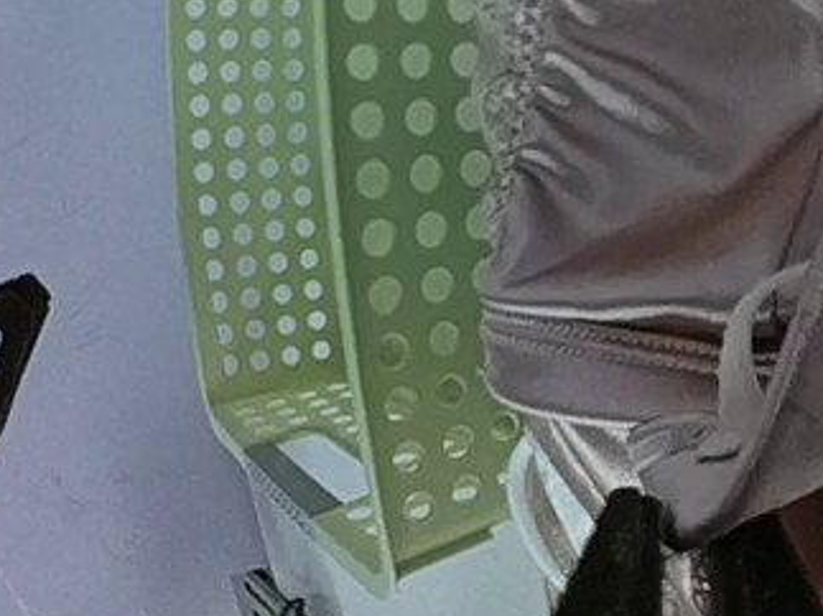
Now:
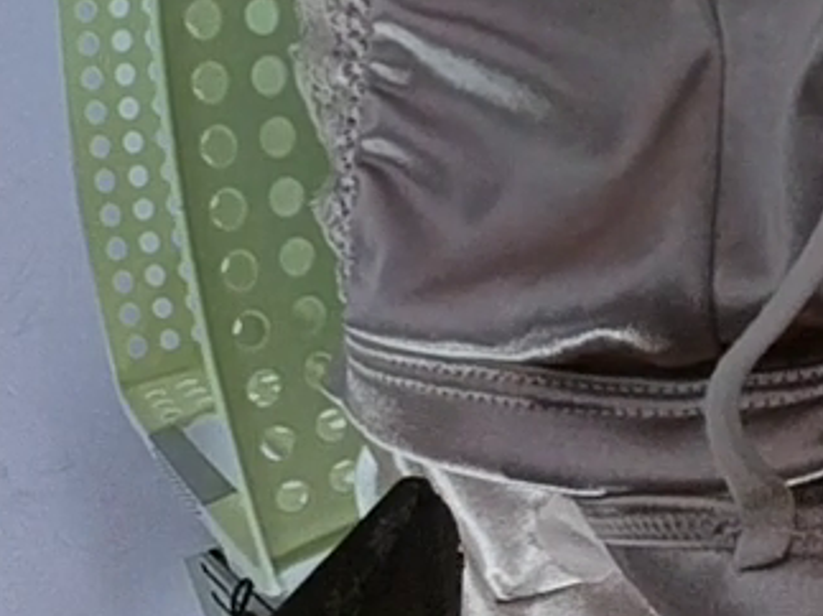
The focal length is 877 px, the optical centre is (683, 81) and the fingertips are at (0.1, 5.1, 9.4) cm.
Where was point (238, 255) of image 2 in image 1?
[384, 281]
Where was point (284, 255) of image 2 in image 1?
[426, 283]
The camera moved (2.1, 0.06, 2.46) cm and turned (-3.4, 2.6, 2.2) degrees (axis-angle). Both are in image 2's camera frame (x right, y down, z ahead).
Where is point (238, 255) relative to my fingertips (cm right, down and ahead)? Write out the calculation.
Same point in image 1: (384, 281)
Lens distortion: too large to triangulate
Depth ≈ 18.4 cm
Right of the camera ≈ -10.4 cm
Down from the camera ≈ 4.1 cm
From the fingertips = (right, down, depth) - fingertips = (-10.4, 4.1, 18.4) - (0.1, 5.1, 9.4) = (-10.5, -1.0, 9.0) cm
Between the fingers? no
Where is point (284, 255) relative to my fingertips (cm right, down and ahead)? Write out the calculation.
Same point in image 1: (426, 283)
Lens distortion: too large to triangulate
Depth ≈ 19.3 cm
Right of the camera ≈ -9.6 cm
Down from the camera ≈ 4.2 cm
From the fingertips = (right, down, depth) - fingertips = (-9.6, 4.2, 19.3) - (0.1, 5.1, 9.4) = (-9.7, -0.9, 9.9) cm
Between the fingers? no
